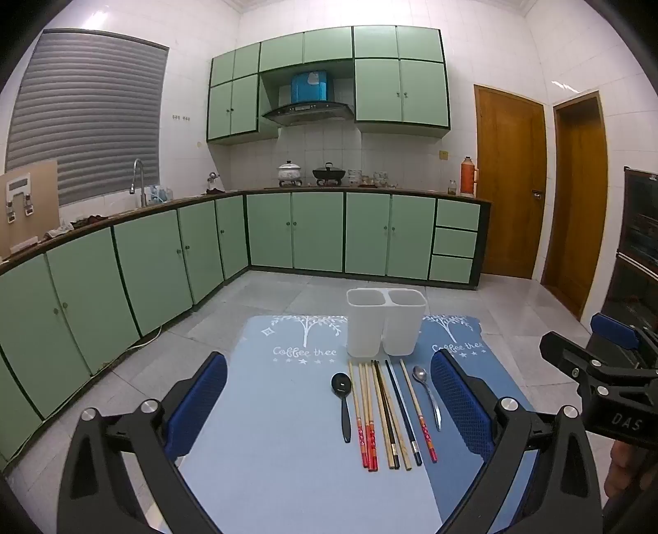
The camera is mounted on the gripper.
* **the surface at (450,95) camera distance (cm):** 178.5
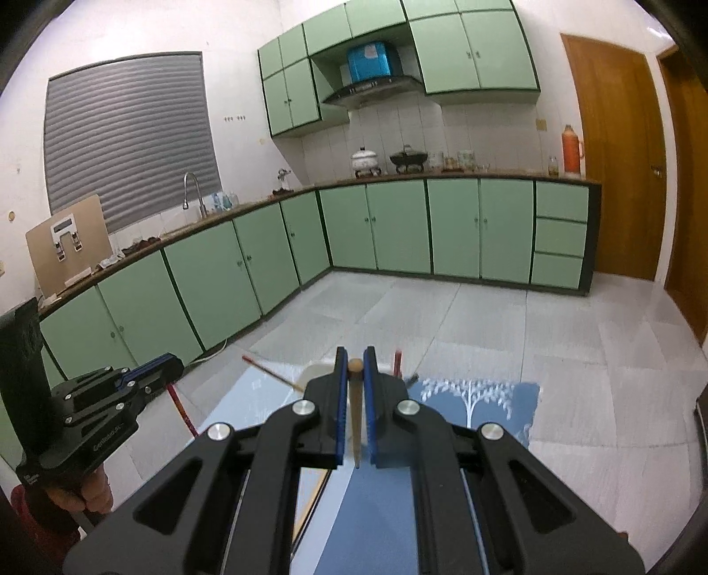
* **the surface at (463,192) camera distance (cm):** 156.8
